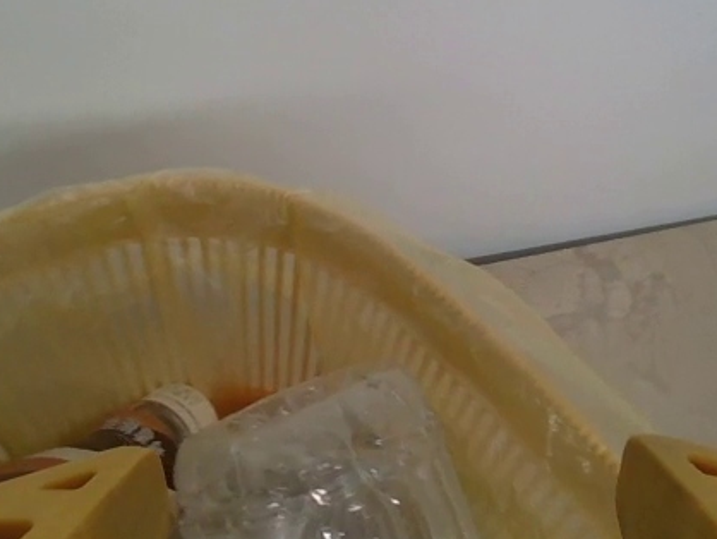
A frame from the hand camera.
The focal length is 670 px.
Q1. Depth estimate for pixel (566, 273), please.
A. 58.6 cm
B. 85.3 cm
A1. A

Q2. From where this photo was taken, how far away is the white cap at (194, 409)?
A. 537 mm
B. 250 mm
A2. B

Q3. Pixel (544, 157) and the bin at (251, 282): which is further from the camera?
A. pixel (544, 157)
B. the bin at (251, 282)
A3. A

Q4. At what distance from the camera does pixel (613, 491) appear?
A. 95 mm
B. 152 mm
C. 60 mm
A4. B

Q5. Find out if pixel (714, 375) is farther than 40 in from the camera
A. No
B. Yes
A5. A

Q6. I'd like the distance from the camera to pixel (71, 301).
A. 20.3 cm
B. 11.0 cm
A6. A

